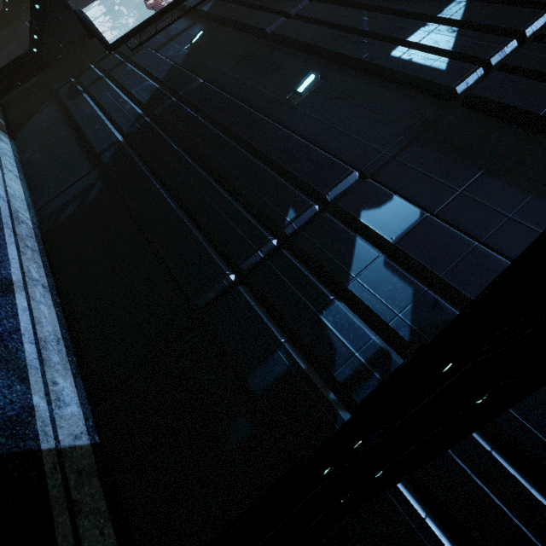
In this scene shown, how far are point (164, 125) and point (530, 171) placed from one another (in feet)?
25.7

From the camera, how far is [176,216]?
547cm

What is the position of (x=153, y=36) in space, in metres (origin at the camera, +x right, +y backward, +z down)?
(-4.41, -10.11, -8.77)

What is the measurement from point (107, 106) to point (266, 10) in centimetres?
592

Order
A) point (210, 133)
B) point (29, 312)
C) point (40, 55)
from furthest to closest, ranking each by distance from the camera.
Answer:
point (40, 55), point (210, 133), point (29, 312)

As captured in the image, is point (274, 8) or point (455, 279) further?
point (274, 8)

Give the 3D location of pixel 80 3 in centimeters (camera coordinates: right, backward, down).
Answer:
(-1156, -1641, -1618)

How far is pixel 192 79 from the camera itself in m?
7.86

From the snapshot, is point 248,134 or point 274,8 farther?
point 274,8

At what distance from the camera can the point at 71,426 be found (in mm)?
3842

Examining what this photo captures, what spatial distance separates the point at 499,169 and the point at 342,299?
3237 mm

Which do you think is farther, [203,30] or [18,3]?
[18,3]

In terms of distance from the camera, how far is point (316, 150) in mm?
5227

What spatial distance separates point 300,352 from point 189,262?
249 cm

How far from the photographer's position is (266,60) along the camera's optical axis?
7625 millimetres

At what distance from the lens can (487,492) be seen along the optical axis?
8.50 feet

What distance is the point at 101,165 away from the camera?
7500mm

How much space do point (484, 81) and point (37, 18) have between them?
633 inches

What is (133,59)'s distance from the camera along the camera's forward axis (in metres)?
9.73

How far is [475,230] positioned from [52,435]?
640cm

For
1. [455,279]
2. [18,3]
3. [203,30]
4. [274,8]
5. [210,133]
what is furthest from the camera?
[18,3]

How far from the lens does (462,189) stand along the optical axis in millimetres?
4281

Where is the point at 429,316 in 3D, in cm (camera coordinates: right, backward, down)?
(195, -341, 54)
